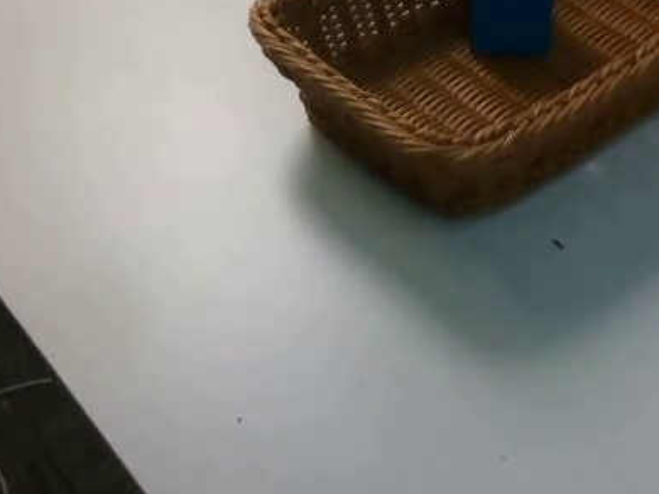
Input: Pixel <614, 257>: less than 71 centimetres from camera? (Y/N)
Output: Y
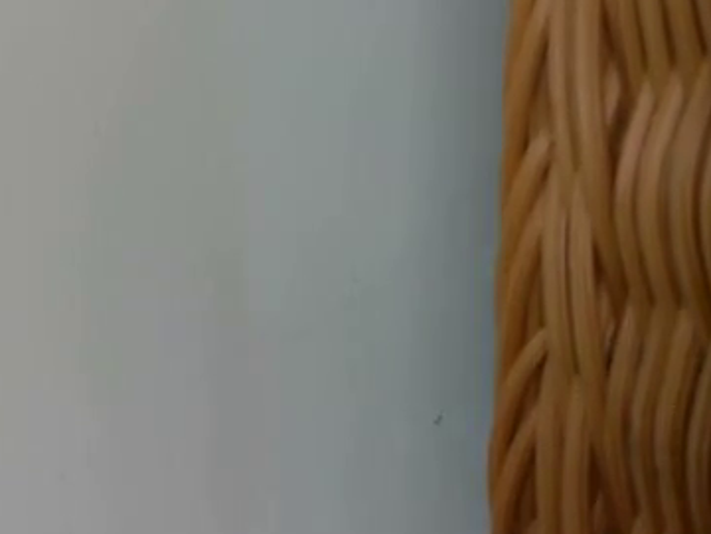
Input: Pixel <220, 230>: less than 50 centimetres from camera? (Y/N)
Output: Y
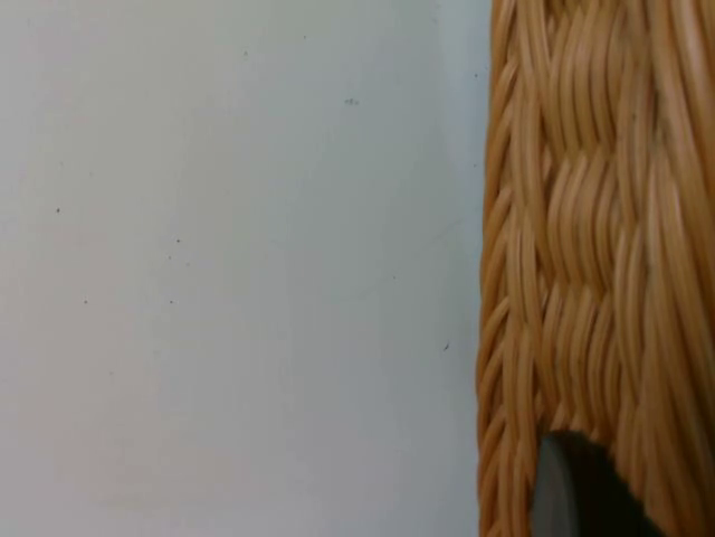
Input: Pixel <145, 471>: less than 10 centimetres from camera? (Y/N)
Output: N
